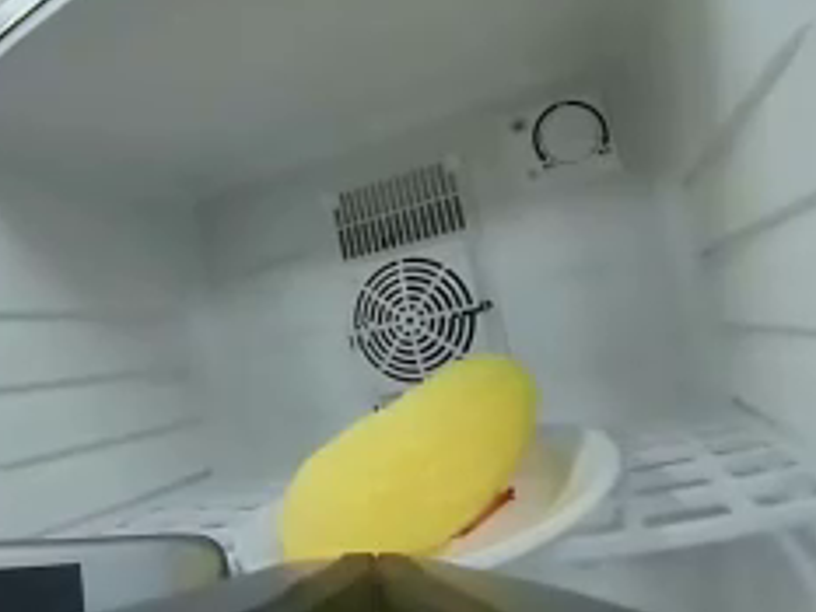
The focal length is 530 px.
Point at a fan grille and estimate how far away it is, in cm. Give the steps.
Position in the image: (415, 319)
Opposite edges: (371, 363), (457, 277)
Size in pixels = √((457 - 371)² + (363 - 277)²) = 122 px
True size ≈ 8.0 cm
Depth = focal length · true size / size in pixels = 530 · 8.0 / 122 = 34.8 cm
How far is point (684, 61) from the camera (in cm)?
20.6
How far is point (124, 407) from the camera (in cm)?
31.7
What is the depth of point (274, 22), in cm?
22.8
